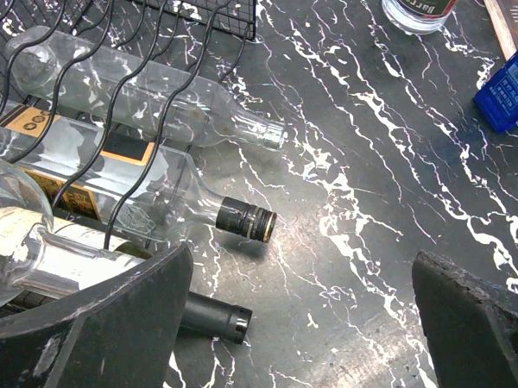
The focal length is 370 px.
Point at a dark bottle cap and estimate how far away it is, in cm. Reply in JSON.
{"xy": [243, 219], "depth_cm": 31.5}
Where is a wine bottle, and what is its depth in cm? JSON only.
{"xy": [173, 200], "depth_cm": 30.9}
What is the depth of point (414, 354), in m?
0.368
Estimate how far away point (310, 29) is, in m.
0.473
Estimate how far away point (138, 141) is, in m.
0.318
